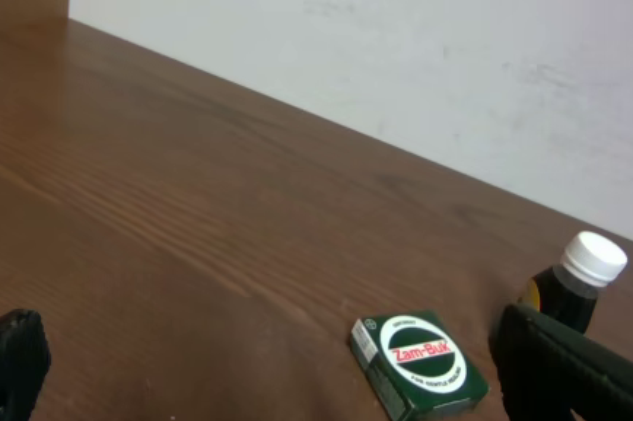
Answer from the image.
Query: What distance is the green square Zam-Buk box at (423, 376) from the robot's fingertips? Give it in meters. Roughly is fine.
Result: about 0.23 meters
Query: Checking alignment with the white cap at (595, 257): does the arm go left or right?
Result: right
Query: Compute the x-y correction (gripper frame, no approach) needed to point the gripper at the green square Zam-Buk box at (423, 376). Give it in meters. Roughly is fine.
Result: right 0.10 meters, then down 0.16 meters
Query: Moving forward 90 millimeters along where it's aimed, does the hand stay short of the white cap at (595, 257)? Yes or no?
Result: yes
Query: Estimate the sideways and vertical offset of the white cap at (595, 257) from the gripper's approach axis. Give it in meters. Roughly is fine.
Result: right 0.20 meters, then down 0.10 meters
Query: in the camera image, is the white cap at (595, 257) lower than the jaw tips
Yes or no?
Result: no
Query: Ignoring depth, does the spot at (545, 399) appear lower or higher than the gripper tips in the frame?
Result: lower
